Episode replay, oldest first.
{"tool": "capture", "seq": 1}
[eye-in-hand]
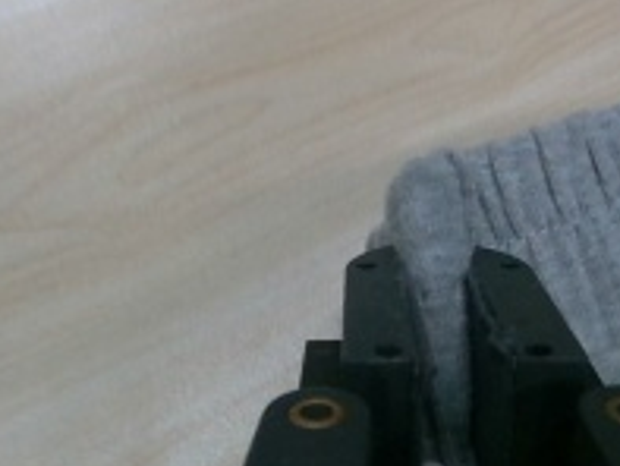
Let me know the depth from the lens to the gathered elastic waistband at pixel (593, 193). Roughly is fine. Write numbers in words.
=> fourteen centimetres
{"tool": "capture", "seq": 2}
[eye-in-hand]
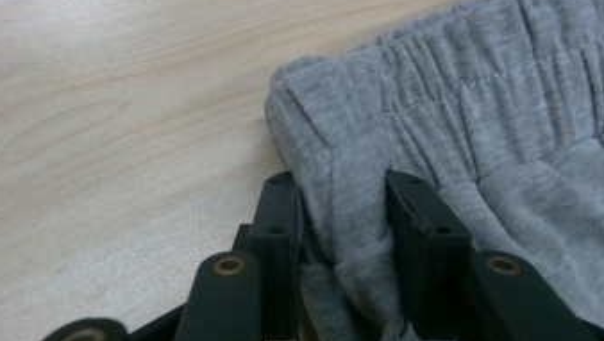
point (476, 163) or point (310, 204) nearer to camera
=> point (310, 204)
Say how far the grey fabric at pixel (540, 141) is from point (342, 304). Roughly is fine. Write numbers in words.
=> ten centimetres
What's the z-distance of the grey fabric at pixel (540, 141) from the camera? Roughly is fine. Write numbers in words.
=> fourteen centimetres
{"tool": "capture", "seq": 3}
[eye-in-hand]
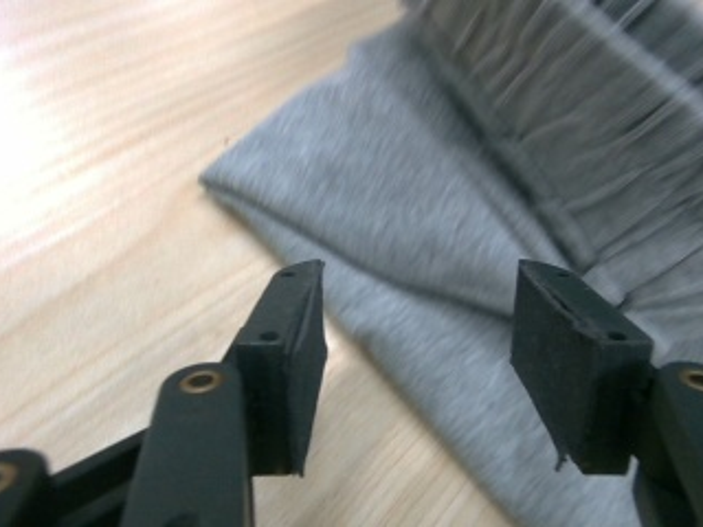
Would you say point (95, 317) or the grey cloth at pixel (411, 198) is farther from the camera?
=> the grey cloth at pixel (411, 198)
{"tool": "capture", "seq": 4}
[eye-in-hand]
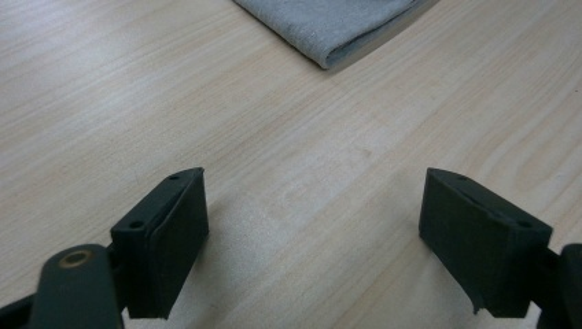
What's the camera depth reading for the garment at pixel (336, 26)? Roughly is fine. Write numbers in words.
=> fifteen centimetres
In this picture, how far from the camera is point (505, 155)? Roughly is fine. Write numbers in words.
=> twelve centimetres
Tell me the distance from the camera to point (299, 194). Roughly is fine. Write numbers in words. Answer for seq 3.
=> sixteen centimetres
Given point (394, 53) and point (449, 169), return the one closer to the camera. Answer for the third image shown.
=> point (449, 169)
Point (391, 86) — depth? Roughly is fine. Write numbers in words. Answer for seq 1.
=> sixteen centimetres
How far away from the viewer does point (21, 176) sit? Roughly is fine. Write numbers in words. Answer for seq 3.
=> sixteen centimetres
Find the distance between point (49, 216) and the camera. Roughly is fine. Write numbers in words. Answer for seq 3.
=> fifteen centimetres
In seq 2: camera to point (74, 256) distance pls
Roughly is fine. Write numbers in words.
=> eleven centimetres
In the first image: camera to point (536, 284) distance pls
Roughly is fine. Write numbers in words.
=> nine centimetres
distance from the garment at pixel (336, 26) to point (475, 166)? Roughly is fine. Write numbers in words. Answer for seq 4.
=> nine centimetres
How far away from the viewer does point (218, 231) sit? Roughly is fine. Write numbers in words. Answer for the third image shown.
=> sixteen centimetres
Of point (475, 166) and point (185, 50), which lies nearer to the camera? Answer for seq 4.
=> point (475, 166)
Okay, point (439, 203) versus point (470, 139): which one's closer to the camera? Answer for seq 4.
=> point (439, 203)
